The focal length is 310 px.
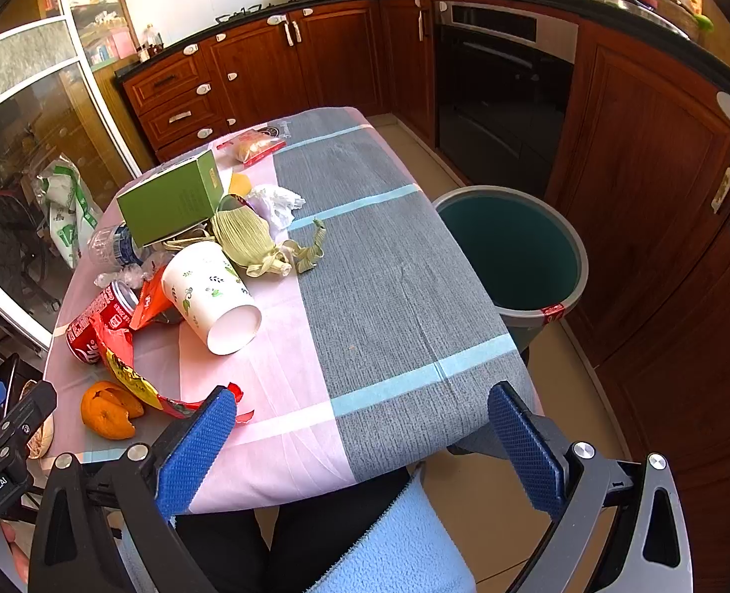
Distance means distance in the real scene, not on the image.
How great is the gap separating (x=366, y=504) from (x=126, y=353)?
273mm

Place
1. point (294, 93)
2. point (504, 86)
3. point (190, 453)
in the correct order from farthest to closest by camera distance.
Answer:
point (294, 93), point (504, 86), point (190, 453)

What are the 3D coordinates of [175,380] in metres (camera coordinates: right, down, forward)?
(-0.174, 0.076, 0.236)

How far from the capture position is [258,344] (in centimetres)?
25.0

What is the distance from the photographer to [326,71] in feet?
3.80

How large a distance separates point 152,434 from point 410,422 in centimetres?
22.3

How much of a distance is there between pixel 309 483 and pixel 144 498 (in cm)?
16.4

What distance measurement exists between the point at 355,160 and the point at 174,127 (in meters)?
1.34

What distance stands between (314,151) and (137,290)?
12.57 inches

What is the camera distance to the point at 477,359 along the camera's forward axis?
21.9 centimetres

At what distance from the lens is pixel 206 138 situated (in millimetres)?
1238

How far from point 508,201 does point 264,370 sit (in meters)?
0.41

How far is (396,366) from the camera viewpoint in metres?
0.23

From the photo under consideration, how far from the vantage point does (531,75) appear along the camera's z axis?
0.46 meters

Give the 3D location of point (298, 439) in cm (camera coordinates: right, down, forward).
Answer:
(-4.7, 10.2, 19.9)

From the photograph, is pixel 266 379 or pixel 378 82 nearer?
pixel 266 379

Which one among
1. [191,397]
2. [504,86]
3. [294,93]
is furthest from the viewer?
[294,93]

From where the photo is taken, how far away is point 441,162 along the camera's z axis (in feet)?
3.67

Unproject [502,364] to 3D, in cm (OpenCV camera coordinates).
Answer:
(10.4, 5.1, 21.3)

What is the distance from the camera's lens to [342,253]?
29.7 cm

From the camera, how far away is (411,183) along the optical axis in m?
0.35

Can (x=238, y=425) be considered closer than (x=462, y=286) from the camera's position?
Yes
